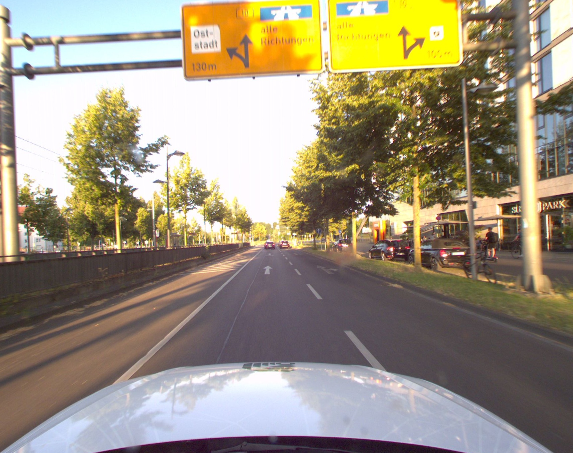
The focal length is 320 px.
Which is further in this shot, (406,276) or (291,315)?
(406,276)

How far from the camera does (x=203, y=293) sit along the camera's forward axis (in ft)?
32.2

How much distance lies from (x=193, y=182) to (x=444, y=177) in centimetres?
1493

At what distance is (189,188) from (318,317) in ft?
57.3

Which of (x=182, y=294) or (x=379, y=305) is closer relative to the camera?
(x=379, y=305)

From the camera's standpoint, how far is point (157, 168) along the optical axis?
12.4m

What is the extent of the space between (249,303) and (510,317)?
17.8ft

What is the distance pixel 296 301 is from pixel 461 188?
7867 mm

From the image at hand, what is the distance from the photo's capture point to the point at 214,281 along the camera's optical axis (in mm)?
12684

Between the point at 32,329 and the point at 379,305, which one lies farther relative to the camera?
the point at 379,305

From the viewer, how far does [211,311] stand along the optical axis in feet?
23.5

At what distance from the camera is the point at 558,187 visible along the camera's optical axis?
73.4 ft

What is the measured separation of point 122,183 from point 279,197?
4970cm

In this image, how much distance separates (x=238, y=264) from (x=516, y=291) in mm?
16434

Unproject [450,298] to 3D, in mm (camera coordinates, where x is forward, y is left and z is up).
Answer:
(8080, -3938, -1747)

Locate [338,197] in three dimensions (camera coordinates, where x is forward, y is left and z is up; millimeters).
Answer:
(23437, -3636, 1989)

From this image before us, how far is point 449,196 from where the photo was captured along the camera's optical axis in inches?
600

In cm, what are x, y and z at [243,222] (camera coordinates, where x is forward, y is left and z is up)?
(5176, 708, 54)

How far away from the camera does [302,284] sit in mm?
11593

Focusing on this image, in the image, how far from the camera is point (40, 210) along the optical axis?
21786 millimetres

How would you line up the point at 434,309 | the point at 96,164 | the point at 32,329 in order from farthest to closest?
the point at 96,164, the point at 434,309, the point at 32,329

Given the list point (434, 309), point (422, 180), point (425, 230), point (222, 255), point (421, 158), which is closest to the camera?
point (434, 309)

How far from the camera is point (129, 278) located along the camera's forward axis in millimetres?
11647
